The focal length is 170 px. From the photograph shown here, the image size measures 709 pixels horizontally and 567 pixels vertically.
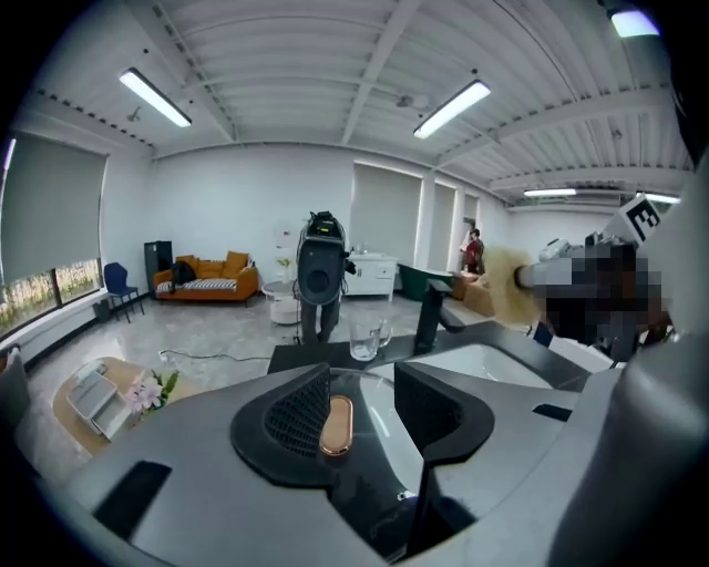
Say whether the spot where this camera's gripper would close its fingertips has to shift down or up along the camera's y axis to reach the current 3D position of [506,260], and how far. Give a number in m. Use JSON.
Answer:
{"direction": "up", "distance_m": 0.075}

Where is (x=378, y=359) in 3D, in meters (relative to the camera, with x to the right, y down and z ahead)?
(0.044, 0.187, 0.385)

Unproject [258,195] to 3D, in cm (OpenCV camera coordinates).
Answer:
(-170.8, -146.0, 240.7)

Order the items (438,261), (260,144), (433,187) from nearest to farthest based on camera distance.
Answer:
(260,144), (433,187), (438,261)

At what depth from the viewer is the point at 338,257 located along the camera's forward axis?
113.8 centimetres

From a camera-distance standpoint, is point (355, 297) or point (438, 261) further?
point (438, 261)

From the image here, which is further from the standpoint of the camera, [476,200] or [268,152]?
[476,200]

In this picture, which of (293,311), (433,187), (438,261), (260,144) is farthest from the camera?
(438,261)

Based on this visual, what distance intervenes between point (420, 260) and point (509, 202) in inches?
130.68

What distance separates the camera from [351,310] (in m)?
2.48

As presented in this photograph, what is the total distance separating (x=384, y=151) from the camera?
2.57m

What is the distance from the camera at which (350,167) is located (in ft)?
8.88

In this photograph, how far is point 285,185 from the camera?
8.176ft

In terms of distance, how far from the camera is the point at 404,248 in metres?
3.44

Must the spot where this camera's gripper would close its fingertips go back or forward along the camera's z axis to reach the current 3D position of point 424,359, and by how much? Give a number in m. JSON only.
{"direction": "forward", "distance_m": 0.278}

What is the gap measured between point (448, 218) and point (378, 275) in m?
2.35

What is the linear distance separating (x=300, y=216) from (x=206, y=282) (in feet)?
6.02

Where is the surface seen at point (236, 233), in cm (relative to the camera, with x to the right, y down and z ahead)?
(-210.3, -83.3, 243.5)

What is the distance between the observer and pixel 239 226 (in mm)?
2427

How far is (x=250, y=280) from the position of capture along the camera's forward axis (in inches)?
94.53

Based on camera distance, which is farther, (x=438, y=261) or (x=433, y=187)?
(x=438, y=261)

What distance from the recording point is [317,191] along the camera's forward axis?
266.1 cm

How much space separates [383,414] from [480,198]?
509.7 cm

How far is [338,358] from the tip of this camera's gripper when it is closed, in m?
0.30

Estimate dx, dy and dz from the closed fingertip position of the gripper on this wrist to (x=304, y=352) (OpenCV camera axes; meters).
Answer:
(-0.145, 0.120, 0.273)

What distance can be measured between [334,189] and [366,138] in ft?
3.57

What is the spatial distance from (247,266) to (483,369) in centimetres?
316.4
